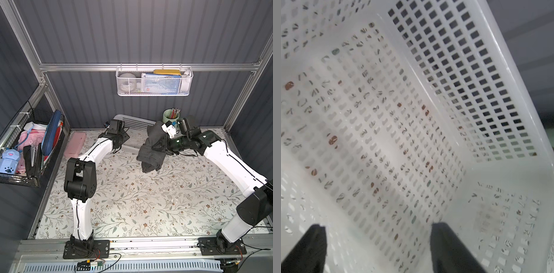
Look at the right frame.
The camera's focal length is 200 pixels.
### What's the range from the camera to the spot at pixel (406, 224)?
around 259 millimeters

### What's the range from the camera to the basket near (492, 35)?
around 214 millimeters

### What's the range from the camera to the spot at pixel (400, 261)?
around 252 millimeters

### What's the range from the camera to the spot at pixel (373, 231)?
around 227 millimeters

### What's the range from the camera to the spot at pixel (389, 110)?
around 246 millimeters

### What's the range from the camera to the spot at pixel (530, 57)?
around 286 millimeters

